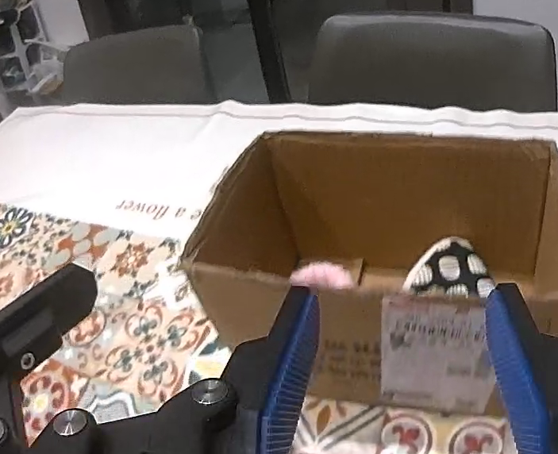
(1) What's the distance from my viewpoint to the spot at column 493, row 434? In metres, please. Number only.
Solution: 0.311
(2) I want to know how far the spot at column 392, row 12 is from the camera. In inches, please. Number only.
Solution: 26.6
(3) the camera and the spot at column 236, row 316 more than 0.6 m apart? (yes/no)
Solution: No
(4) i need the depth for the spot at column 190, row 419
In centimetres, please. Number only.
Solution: 7.9
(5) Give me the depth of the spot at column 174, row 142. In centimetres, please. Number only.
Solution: 73.3
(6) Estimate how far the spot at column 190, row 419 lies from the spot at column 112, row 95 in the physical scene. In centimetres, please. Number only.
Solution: 93.6
